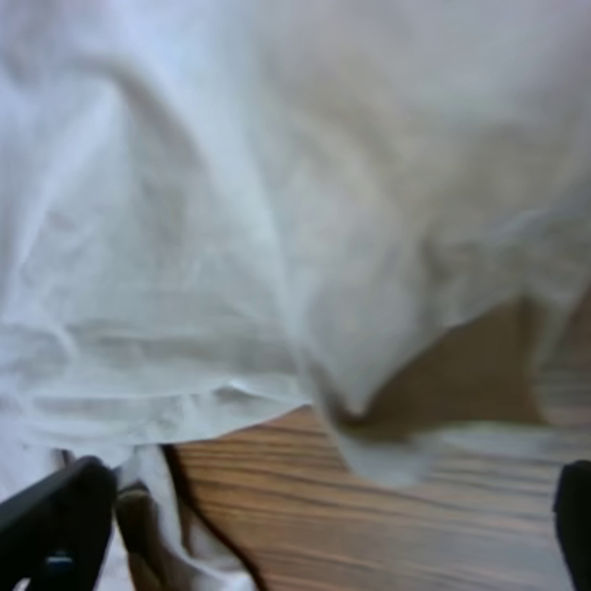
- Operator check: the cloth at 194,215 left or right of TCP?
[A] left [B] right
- A
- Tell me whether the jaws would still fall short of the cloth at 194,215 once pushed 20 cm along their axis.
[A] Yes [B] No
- B
